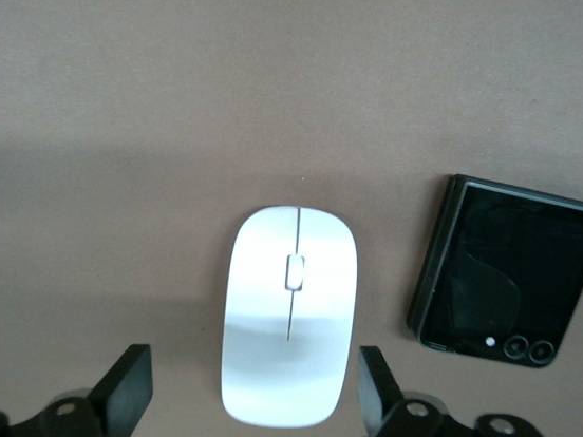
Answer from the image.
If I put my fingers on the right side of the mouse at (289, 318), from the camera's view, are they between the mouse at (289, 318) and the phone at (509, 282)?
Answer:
Yes.
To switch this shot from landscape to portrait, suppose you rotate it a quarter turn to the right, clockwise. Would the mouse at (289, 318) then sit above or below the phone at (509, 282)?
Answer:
Above.
